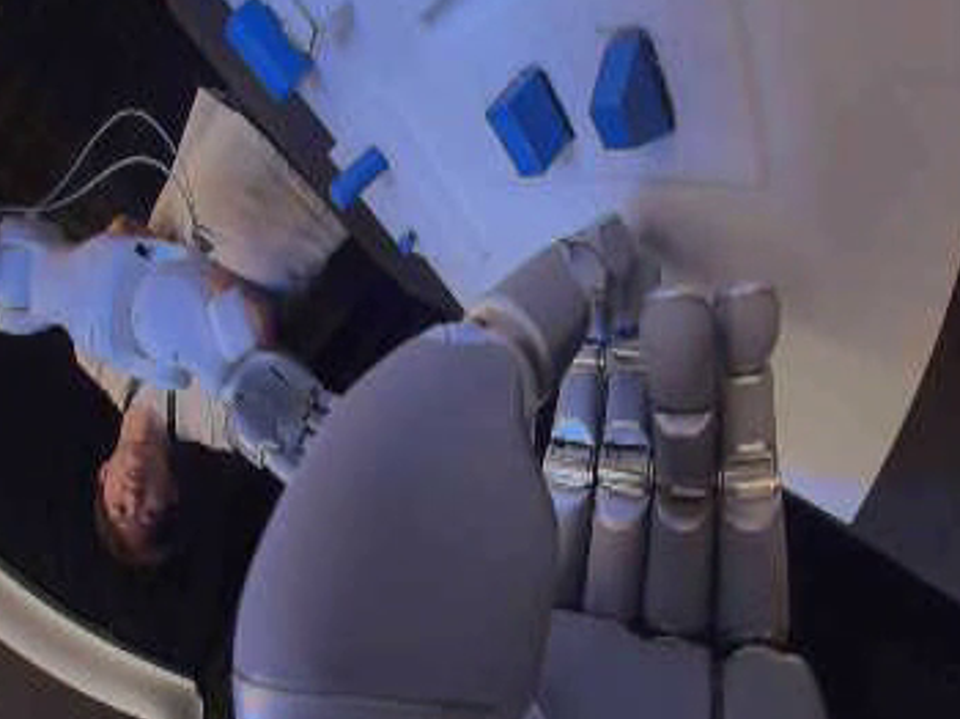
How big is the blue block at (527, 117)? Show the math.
Physical size ≈ 2.1 cm
Opposite edges: (509, 85), (553, 161)
Apparent size = √((553 - 509)² + (161 - 85)²) = 88 px
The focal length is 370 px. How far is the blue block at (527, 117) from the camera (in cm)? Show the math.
Depth = focal length · physical size / apparent size = 370 · 2.1 / 88 = 8.8 cm
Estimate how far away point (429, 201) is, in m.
0.225
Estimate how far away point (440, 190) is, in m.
0.204
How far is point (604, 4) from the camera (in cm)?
6.5
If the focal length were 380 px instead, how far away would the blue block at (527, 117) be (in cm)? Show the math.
Depth = focal length · physical size / apparent size = 380 · 2.1 / 88 = 9.1 cm
